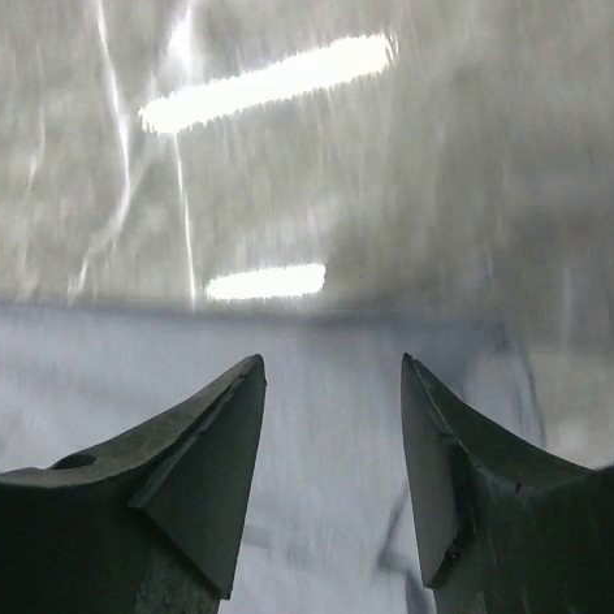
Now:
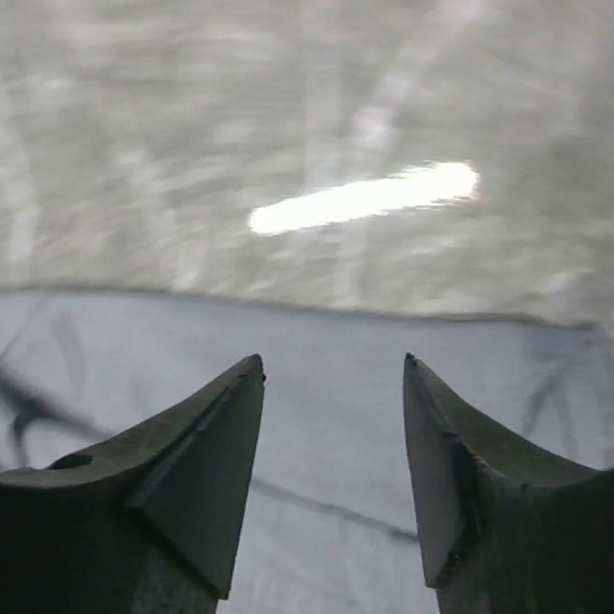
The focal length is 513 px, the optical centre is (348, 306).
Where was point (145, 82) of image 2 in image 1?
out of view
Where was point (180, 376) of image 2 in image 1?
[12, 396]
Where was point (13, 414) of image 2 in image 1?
out of view
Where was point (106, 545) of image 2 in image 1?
on the gripper
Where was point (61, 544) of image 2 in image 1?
on the gripper
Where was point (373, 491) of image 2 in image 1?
[273, 508]
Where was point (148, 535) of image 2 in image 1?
on the gripper
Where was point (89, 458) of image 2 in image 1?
on the gripper
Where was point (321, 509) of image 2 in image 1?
hidden
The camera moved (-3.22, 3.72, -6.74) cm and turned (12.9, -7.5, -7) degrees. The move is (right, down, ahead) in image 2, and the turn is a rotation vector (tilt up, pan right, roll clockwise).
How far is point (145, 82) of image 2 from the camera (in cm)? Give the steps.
Match in image 1: out of view, so can't triangulate
Estimated depth ≈ 28.1 cm
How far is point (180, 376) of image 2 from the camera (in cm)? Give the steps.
Match in image 1: (12, 396)
Lens distortion: small
Corrected for the turn = (12, 396) rotated by (-12.9, 7.5, 7) degrees = (71, 472)
Shift in x = 71 - 180 = -109 px
Pixels from centre = 71 - 348 = -277 px
Depth = (focal length × move right - pixels from centre × move ahead) / shift = (513 × (-3.22) - (-277) × (-6.74)) / (-109) = (-1651.86 - 1866.98) / (-109) = -3518.84 / (-109) = 32.3 cm
